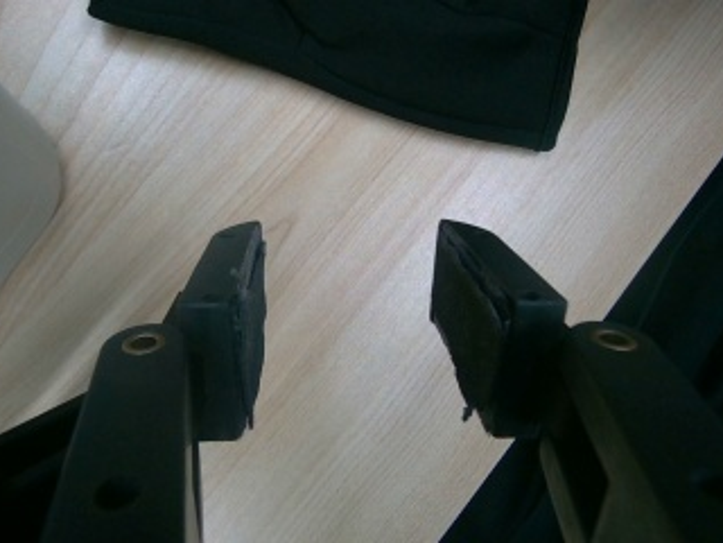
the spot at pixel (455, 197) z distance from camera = 20 centimetres.
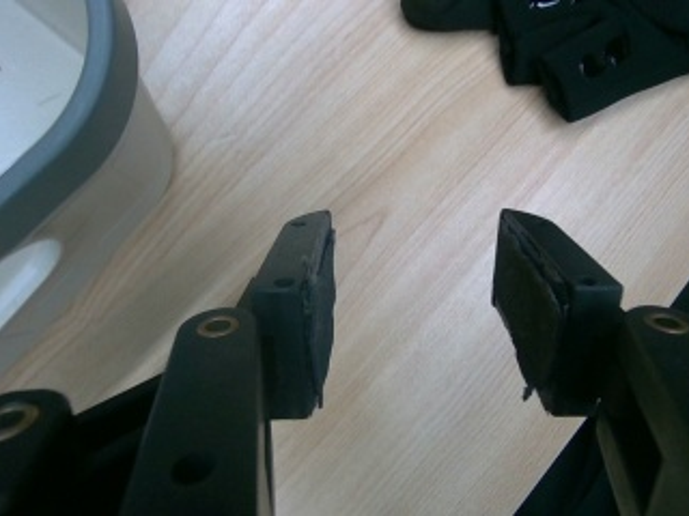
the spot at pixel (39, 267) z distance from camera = 12 centimetres.
